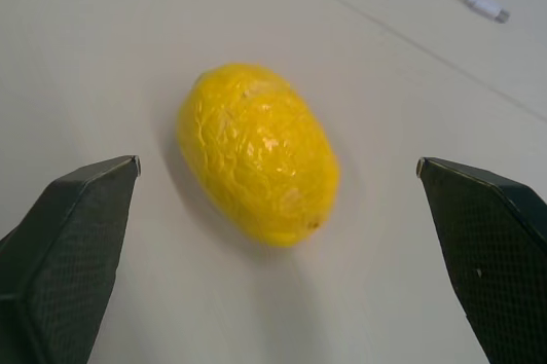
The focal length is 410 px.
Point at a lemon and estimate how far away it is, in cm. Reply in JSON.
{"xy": [255, 148], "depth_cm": 13.7}
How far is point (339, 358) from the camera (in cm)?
15.1
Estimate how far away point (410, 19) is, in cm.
26.0
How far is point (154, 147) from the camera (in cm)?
18.0
